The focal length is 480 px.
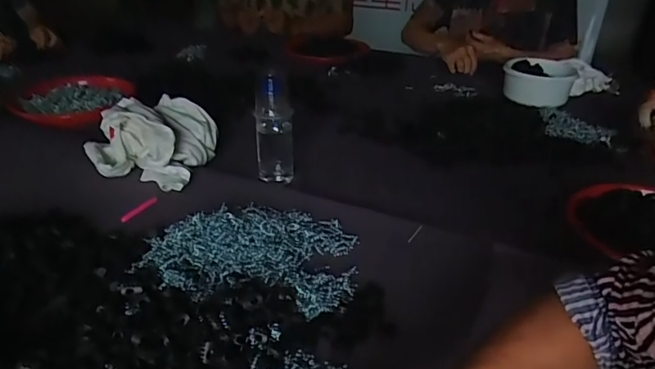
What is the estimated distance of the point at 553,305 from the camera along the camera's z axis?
360mm

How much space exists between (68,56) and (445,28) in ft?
3.892

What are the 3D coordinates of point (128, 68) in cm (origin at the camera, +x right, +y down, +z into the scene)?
(-57.7, -33.5, 138.3)

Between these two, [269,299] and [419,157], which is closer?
[269,299]

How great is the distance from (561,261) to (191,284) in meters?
0.474

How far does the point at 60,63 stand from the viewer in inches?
57.40

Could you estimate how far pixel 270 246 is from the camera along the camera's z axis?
0.604m

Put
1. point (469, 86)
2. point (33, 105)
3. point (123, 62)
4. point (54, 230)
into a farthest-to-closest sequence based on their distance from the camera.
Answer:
point (123, 62) → point (469, 86) → point (33, 105) → point (54, 230)

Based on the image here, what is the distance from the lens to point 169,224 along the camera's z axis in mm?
637

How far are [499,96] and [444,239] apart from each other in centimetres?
63.4

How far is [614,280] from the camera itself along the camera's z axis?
34.8cm

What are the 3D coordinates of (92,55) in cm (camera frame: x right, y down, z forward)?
(-71.3, -39.2, 145.3)

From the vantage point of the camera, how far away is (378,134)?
979 millimetres

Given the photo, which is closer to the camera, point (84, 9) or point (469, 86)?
point (469, 86)

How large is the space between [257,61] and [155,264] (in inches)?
35.79

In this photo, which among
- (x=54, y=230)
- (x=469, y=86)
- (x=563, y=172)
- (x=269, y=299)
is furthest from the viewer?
(x=469, y=86)

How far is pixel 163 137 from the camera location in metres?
0.737

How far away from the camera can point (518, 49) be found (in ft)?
4.433

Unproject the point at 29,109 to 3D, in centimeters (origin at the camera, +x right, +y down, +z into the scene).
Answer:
(-63.3, -15.9, 101.4)

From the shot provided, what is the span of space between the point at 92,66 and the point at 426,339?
1.310 meters

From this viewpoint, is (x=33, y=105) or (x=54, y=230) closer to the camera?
(x=54, y=230)

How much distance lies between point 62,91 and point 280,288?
0.886 metres

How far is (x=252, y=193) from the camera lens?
2.470 ft
